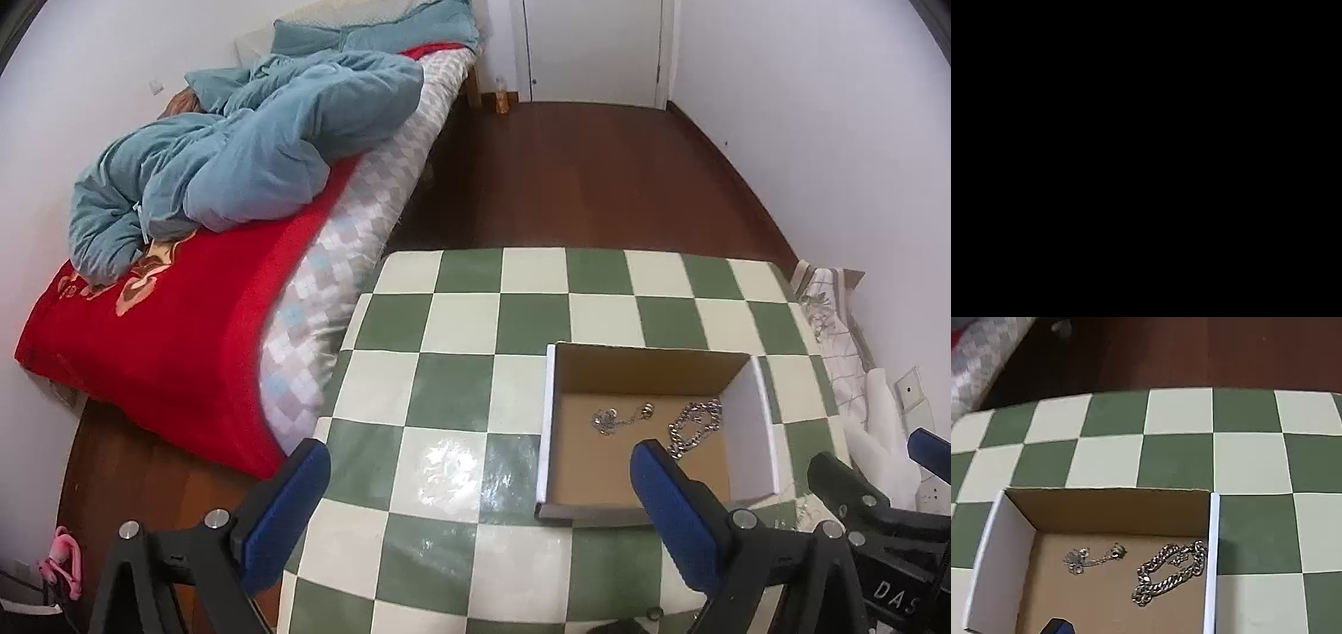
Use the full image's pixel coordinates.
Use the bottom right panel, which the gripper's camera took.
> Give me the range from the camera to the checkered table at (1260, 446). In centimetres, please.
Around 34.9 cm.
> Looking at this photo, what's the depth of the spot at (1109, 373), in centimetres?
That's 121.6 cm.
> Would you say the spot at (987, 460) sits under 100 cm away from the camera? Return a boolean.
true
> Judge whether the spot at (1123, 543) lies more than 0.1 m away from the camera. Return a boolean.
true
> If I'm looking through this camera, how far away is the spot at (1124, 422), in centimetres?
Depth: 39.9 cm.
